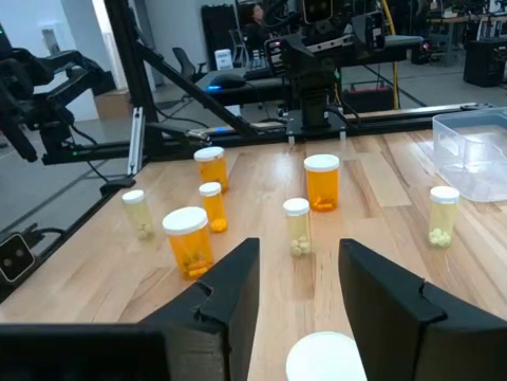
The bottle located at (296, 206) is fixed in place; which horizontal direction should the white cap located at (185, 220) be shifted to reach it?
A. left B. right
B.
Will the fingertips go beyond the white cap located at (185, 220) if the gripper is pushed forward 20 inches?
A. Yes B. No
A.
